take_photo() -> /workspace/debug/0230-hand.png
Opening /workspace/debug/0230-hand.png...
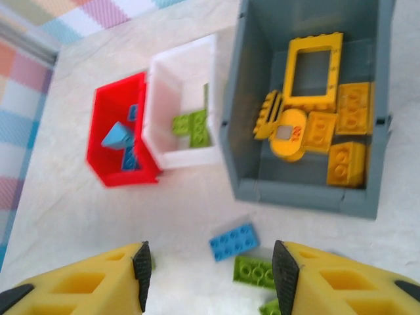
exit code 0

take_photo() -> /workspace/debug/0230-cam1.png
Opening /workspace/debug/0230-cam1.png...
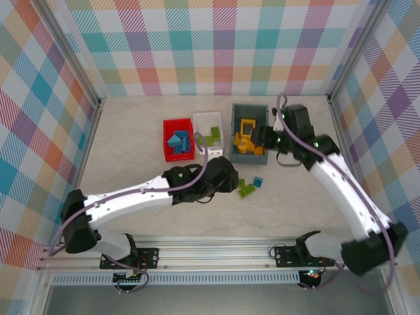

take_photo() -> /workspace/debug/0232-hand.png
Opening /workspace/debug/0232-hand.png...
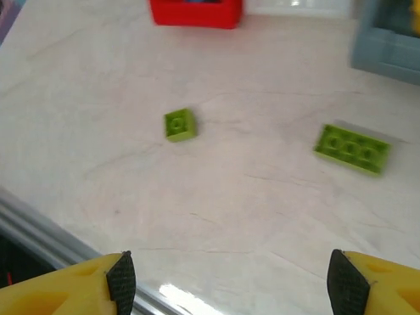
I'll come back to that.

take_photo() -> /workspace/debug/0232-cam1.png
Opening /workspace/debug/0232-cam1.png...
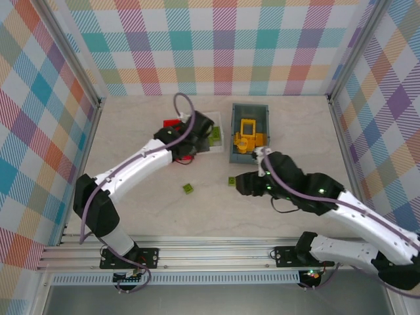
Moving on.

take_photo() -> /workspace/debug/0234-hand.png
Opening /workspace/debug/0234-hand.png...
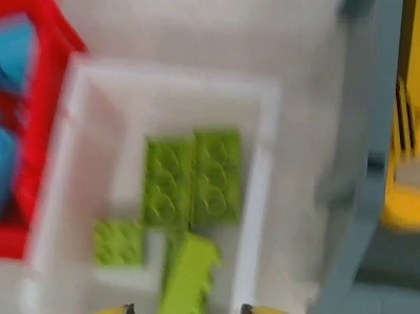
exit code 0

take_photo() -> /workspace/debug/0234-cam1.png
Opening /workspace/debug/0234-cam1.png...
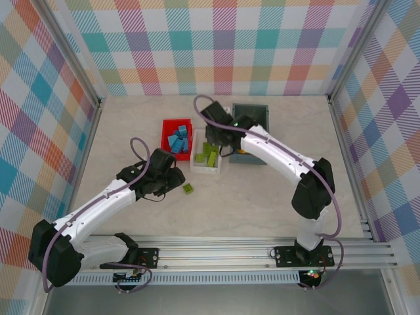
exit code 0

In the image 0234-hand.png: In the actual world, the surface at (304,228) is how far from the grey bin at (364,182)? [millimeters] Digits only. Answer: 116
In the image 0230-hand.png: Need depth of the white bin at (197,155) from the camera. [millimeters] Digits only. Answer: 377
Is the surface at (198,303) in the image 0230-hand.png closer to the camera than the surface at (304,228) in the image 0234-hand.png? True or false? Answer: false
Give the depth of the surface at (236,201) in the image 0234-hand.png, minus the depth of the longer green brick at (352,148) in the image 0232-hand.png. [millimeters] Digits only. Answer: -47
